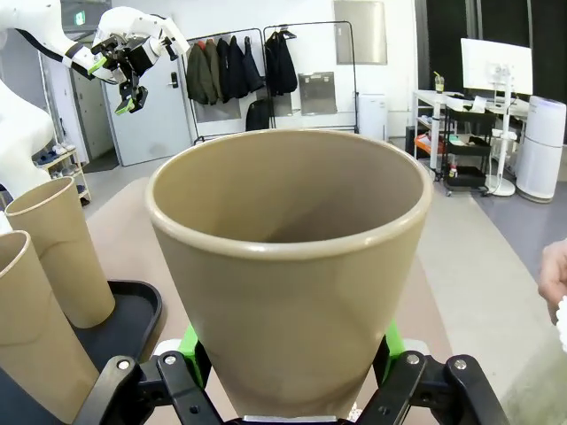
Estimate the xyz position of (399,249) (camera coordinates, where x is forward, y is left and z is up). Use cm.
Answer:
(6.7, -2.5, -0.6)

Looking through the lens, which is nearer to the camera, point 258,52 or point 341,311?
point 341,311

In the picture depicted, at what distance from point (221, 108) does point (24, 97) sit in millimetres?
2409

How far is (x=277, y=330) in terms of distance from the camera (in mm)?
72

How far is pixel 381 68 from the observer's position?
10.922 feet

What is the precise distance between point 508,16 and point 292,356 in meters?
4.629

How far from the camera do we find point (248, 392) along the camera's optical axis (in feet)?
0.324

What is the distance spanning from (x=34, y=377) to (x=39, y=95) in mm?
3662

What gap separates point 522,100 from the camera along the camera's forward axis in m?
2.396

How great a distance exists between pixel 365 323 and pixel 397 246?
24mm

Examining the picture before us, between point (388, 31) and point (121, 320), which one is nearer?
point (121, 320)

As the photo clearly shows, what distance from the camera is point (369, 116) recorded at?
3.445 meters

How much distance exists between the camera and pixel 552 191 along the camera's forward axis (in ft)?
6.601

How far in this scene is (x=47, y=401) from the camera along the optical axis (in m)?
0.178

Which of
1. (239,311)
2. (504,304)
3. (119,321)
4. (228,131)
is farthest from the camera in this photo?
(228,131)

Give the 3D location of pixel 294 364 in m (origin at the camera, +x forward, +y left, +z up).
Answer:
(0.082, -0.003, -0.038)

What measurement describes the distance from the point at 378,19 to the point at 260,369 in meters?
3.935

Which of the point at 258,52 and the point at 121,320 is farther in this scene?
the point at 258,52

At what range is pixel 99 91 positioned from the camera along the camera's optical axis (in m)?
4.366

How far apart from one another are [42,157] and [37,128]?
2.826 m

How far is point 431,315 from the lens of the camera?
29.0cm

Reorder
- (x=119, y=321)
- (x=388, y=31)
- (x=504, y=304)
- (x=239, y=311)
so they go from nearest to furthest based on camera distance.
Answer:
(x=239, y=311), (x=119, y=321), (x=504, y=304), (x=388, y=31)

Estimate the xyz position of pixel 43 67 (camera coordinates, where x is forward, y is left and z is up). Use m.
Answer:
(2.440, 2.575, 1.666)
